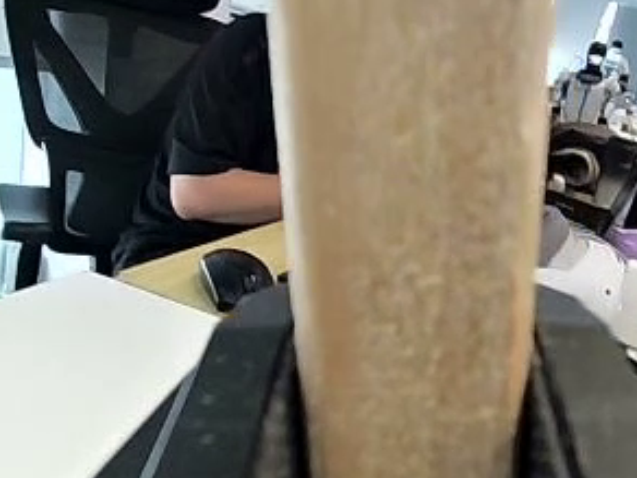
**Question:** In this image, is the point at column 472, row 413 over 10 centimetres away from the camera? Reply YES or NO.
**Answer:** NO.

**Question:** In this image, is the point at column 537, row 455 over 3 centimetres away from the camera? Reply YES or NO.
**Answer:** YES.

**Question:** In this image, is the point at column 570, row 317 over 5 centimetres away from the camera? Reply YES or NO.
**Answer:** YES.

